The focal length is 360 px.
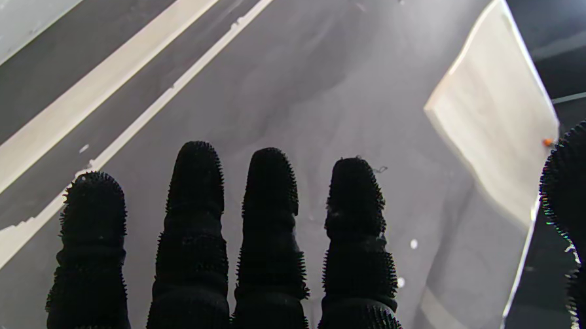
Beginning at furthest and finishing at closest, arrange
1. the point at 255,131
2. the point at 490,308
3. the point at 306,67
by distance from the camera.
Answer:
the point at 490,308, the point at 306,67, the point at 255,131

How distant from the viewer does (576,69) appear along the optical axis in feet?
10.29

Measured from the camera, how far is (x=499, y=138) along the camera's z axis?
1073 mm

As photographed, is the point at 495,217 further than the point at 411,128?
Yes

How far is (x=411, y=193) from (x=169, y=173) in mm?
548

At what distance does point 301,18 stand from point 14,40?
1.541ft

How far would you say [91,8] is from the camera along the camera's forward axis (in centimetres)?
45.1

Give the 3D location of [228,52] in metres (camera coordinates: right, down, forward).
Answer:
(-0.108, -0.185, 0.580)

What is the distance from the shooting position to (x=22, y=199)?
398mm

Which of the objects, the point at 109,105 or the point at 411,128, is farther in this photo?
the point at 411,128

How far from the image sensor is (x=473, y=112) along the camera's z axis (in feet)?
3.29

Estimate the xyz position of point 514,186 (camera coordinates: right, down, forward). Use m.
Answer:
(0.639, 0.063, 1.102)

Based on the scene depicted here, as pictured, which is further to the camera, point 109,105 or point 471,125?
point 471,125

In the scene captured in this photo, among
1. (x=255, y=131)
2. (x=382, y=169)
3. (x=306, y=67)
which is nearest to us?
(x=255, y=131)

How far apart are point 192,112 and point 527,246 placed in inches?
42.20

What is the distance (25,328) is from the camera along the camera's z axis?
39.4 centimetres

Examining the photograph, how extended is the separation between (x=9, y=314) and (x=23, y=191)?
5.54 inches

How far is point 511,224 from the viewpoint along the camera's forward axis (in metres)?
1.07

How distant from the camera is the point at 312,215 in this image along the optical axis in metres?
0.67

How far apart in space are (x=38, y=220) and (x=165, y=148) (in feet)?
0.60

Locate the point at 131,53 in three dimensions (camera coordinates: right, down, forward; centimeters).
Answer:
(-22.9, -15.8, 48.4)

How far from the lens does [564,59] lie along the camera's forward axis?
3.19 meters

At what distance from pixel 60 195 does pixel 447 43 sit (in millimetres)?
937
